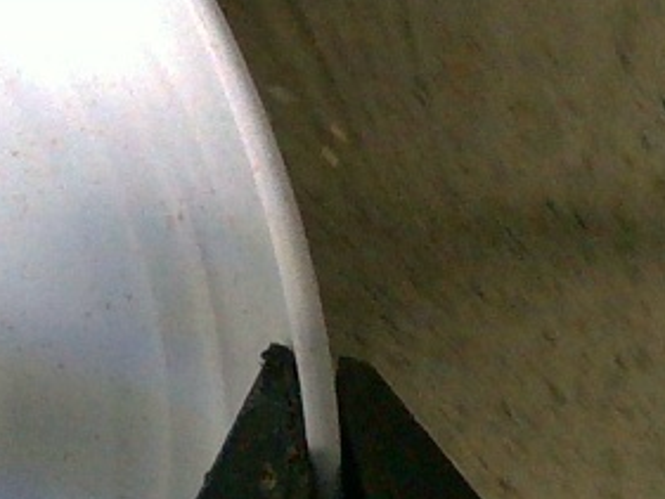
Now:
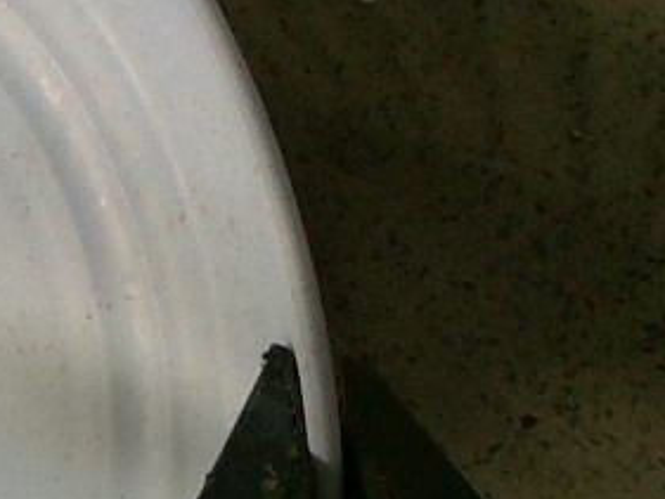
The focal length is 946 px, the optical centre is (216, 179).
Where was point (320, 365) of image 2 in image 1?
on the gripper
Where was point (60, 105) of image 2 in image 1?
moved
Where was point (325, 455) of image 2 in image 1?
on the gripper
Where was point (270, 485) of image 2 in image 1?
on the gripper
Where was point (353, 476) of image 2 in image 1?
on the gripper
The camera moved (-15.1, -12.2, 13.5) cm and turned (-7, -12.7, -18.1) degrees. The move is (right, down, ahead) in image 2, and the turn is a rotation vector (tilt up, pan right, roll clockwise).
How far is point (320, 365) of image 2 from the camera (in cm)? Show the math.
In image 1: it moves with the camera, so can't triangulate
Estimated depth ~ 9.0 cm
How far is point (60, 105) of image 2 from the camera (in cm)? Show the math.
In image 1: it moved, so can't triangulate
Estimated depth ~ 12.6 cm
